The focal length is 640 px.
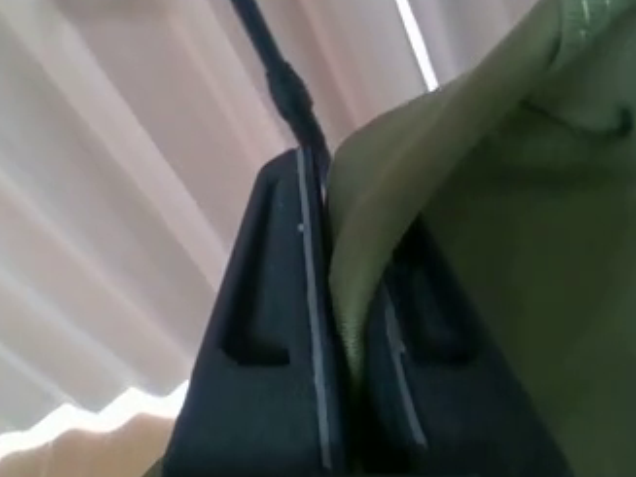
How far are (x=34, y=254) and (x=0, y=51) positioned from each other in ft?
1.21

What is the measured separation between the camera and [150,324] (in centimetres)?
114.5

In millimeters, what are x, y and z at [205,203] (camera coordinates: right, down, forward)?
(-169, -53, 933)

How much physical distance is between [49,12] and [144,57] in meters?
0.12

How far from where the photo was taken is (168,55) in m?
0.75

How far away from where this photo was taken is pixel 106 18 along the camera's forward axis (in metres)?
0.71

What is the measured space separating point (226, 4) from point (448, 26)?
26.0cm

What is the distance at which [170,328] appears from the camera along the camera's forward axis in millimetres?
1154

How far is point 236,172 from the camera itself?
0.89 metres

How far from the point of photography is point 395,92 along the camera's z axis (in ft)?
2.61

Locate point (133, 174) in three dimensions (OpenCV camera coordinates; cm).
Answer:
(-26.4, -9.2, 88.1)

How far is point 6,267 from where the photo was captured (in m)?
1.01

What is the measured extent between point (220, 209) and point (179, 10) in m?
0.32

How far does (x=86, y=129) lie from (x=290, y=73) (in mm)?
397

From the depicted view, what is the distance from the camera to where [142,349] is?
1200mm

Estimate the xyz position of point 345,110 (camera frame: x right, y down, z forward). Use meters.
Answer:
(0.035, -0.170, 0.830)

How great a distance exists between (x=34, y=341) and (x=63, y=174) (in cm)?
44.4

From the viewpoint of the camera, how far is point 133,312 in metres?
1.11
